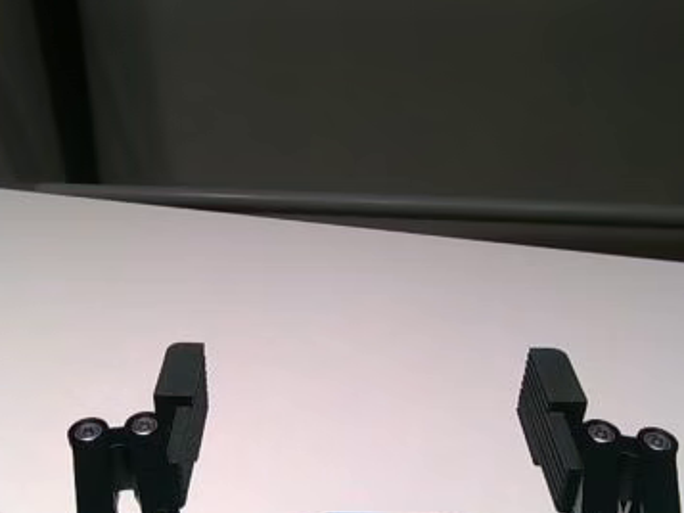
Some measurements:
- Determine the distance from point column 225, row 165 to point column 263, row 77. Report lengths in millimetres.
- approx. 130 millimetres
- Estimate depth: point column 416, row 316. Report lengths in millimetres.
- approx. 387 millimetres
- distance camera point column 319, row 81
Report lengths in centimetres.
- approx. 91.3 centimetres
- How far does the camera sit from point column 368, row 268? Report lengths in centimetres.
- approx. 42.9 centimetres
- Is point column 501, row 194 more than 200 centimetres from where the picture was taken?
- no
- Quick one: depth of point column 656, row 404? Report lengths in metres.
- approx. 0.330 metres
